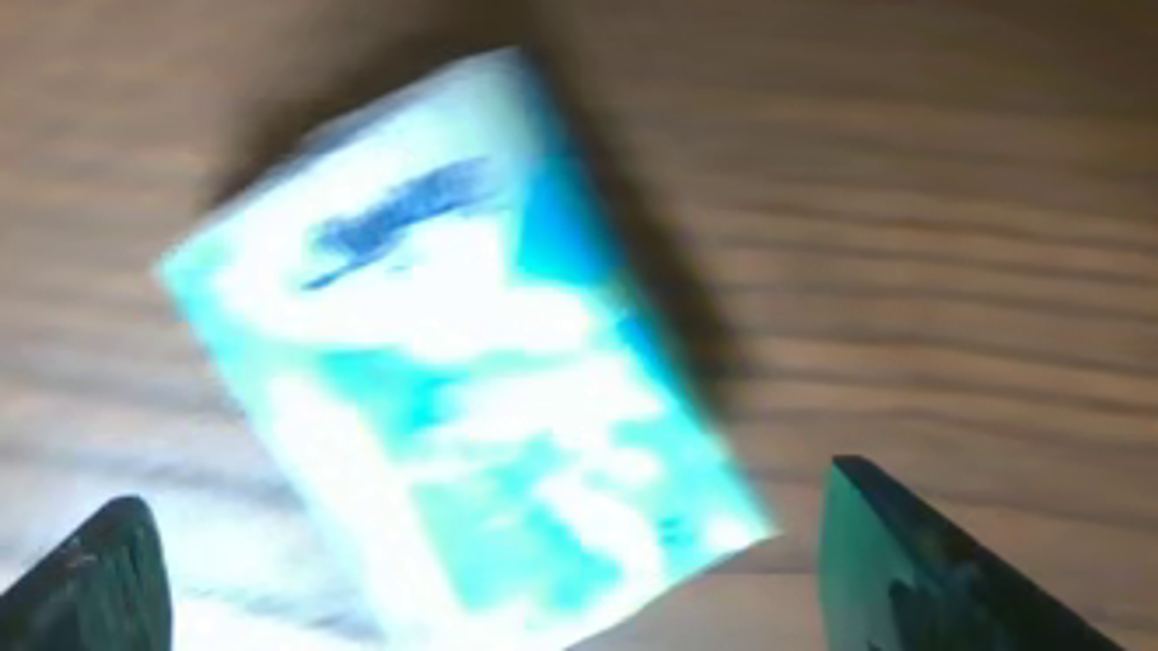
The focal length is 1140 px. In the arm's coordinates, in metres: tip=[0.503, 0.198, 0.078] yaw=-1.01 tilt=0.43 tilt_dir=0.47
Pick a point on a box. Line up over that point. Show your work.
Box: at (470, 379)
Going straight down, the gripper lands at: (443, 445)
Error right in the picture ≈ 0.003 m
Error up in the picture ≈ 0.009 m
Picture right, in the arm's axes = (cos(yaw), sin(yaw)) = (cos(-1.01), sin(-1.01)) = (0.532, -0.847)
Picture up, in the arm's axes = (-sin(yaw), cos(yaw)) = (0.847, 0.532)
Move = error right × picture right + error up × picture up = 0.003 × (0.532, -0.847) + 0.009 × (0.847, 0.532) = (0.009, 0.002) m
Target = tip + move = (0.503, 0.198) + (0.009, 0.002) = (0.512, 0.200) m
Length of the move = √(0.009² + 0.002²) = 0.009 m
Lined up before moving (within 0.02 m)? 0.009 < 0.02, so yes
